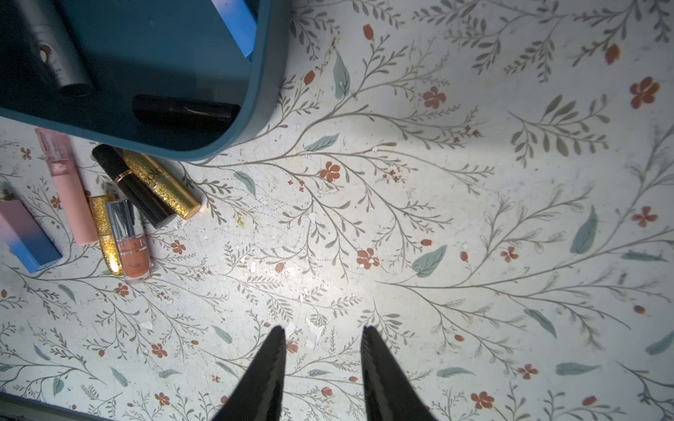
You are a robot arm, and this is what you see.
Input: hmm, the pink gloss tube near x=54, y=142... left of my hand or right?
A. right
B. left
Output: B.
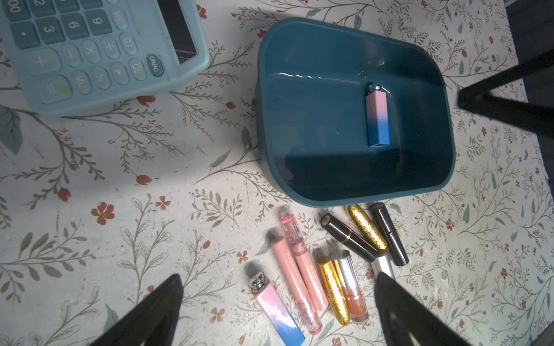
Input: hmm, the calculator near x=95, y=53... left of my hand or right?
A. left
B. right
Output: A.
